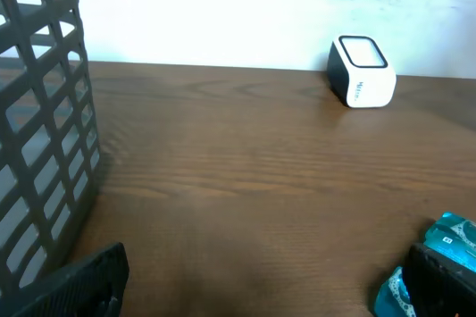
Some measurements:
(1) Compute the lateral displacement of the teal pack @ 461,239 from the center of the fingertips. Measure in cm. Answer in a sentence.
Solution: The side offset from the fingertips to the teal pack @ 461,239 works out to 14.5 cm right.
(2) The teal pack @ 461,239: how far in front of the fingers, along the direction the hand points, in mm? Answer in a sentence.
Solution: Looking down the gripper's axis, the fingertips are behind the teal pack @ 461,239 by 91 mm.
